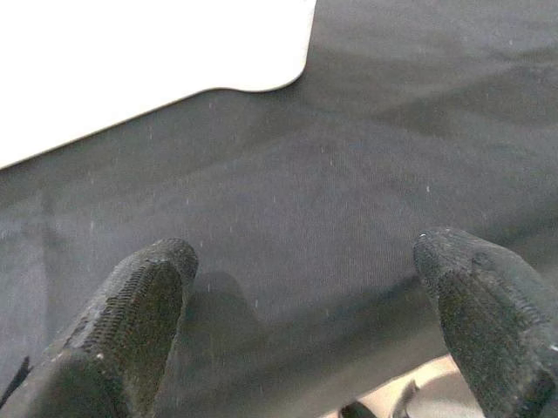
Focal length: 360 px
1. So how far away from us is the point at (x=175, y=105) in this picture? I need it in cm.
19.7 cm or so.
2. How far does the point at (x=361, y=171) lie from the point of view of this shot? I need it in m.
Looks like 0.163 m.
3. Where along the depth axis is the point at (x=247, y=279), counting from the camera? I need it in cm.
Approximately 12.8 cm.
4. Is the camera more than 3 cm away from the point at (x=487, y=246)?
yes
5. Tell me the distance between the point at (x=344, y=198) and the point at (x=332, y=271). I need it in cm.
~3.6 cm
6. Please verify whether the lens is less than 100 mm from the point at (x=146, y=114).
no
